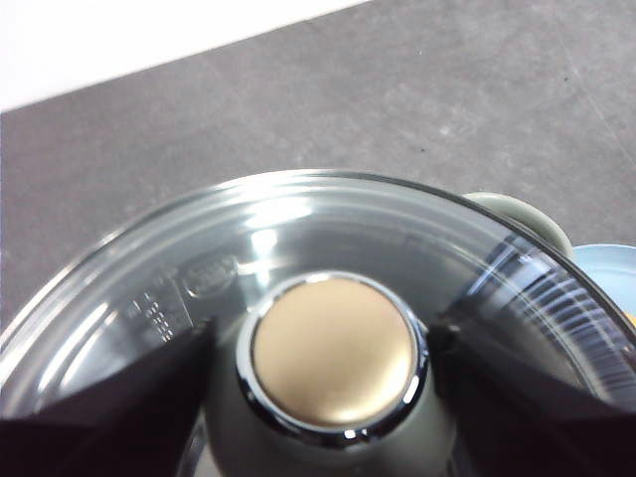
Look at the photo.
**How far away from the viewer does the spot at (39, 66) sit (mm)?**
Approx. 470 mm

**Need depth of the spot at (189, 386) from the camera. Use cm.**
Approx. 11.0 cm

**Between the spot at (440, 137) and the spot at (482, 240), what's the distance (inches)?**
Approx. 10.8 in

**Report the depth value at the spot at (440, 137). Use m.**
Approx. 0.455 m

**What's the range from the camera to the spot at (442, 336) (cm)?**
Approx. 12.3 cm

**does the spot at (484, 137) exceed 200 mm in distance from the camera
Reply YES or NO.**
YES

